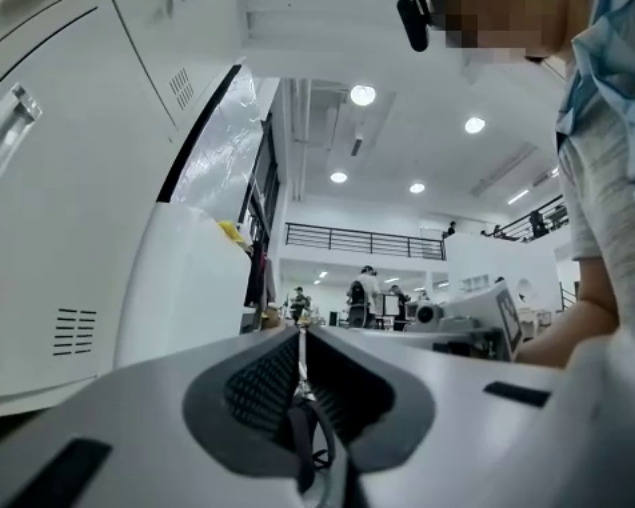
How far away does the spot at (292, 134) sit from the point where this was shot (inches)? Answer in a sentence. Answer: The spot at (292, 134) is at a depth of 172.9 inches.
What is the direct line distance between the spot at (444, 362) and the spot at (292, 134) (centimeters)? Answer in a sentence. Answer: The spot at (292, 134) lies at a distance from the spot at (444, 362) of about 529.7 centimeters.
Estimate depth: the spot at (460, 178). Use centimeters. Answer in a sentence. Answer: The spot at (460, 178) lies at roughly 523.2 centimeters from the camera.
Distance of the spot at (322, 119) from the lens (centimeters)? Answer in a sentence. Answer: The spot at (322, 119) appears at a camera distance of 412.2 centimeters.
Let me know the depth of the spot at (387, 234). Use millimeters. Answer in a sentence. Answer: The spot at (387, 234) sits 6929 millimeters from the camera.
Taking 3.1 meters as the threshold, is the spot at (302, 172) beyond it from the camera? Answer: yep
